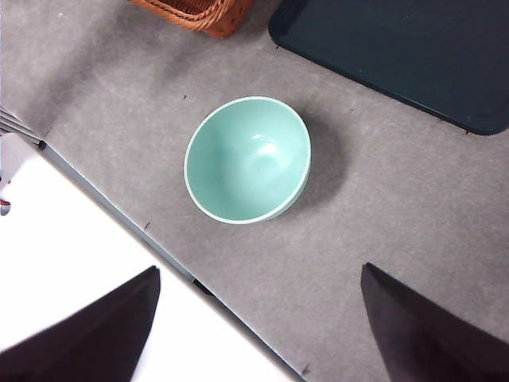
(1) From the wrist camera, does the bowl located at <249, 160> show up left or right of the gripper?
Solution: left
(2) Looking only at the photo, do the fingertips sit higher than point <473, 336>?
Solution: yes
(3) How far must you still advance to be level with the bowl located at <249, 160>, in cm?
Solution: around 25.2cm
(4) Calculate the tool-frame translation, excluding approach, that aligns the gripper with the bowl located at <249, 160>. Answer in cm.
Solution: 1.2cm to the left, 3.3cm down
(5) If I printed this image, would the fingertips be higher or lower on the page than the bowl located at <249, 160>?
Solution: lower
